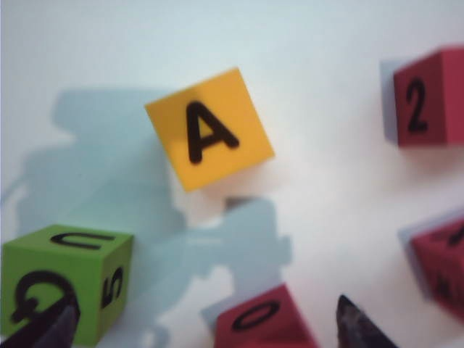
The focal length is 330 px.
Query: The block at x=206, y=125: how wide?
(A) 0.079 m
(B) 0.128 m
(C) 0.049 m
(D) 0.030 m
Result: (C)
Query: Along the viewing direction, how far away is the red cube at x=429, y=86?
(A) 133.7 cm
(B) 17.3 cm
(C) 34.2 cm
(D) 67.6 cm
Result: (B)
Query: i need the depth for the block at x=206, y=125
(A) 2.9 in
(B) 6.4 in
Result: (B)
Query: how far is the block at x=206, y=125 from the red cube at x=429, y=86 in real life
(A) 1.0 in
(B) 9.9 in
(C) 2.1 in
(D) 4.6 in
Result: (D)
